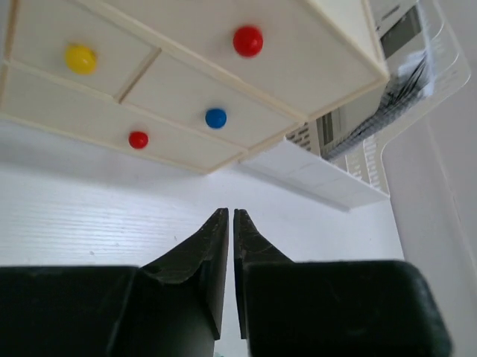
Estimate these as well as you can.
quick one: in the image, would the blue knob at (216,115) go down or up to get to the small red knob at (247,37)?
up
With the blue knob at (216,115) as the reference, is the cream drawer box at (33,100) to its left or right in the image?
left
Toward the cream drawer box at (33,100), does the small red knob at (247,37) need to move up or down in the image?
down
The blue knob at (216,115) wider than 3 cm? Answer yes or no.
no
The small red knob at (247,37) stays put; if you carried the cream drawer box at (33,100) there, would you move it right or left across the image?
right
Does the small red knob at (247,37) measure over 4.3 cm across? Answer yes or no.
no
